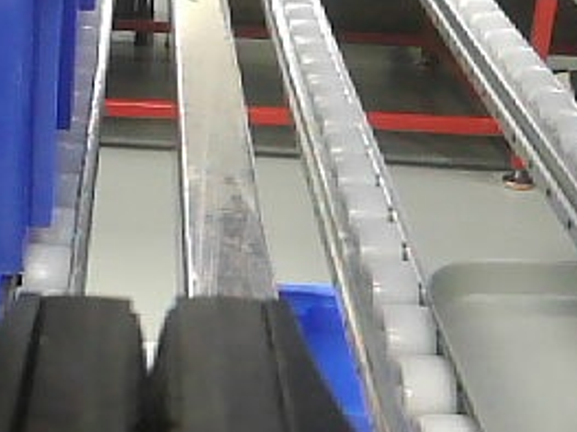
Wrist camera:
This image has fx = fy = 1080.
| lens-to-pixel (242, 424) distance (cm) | 10 |
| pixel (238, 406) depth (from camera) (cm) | 10 |
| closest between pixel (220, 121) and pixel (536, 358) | pixel (536, 358) |
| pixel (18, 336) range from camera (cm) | 11 |
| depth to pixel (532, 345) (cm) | 48 |
